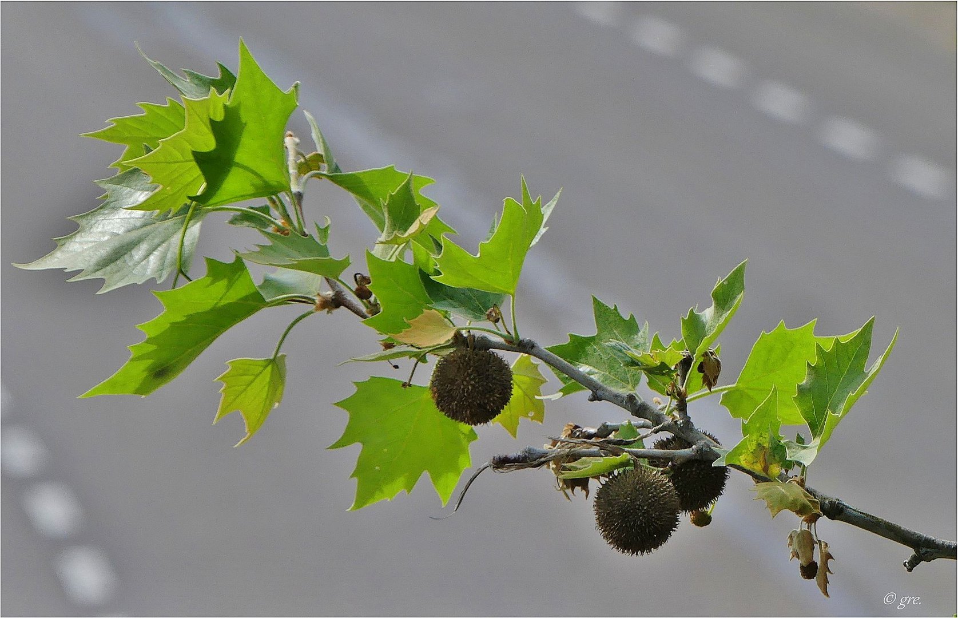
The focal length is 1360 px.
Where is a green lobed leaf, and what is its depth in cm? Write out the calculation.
Pixel: (123, 238)
Endpoints: (14, 264), (201, 217)
Apparent size = √((201 - 14)² + (264 - 217)²) = 193 px
Actual size ≈ 7.1 cm
Depth = focal length · actual size / apparent size = 1360 · 7.1 / 193 = 50.0 cm
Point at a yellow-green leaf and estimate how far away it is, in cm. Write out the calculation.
Pixel: (252, 390)
Endpoints: (235, 444), (279, 355)
Apparent size = √((279 - 235)² + (444 - 355)²) = 99 px
Actual size ≈ 3.7 cm
Depth = focal length · actual size / apparent size = 1360 · 3.7 / 99 = 50.8 cm
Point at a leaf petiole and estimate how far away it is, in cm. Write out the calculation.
Pixel: (181, 244)
Endpoints: (174, 288), (191, 201)
Apparent size = √((191 - 174)² + (288 - 201)²) = 89 px
Actual size ≈ 3.2 cm
Depth = focal length · actual size / apparent size = 1360 · 3.2 / 89 = 48.9 cm
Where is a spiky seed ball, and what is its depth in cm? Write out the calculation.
Pixel: (636, 511)
Endpoints: (611, 545), (662, 475)
Apparent size = √((662 - 611)² + (545 - 475)²) = 87 px
Actual size ≈ 2.8 cm
Depth = focal length · actual size / apparent size = 1360 · 2.8 / 87 = 43.8 cm
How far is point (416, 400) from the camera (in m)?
0.50
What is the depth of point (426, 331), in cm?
44.9
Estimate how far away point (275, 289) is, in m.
0.47
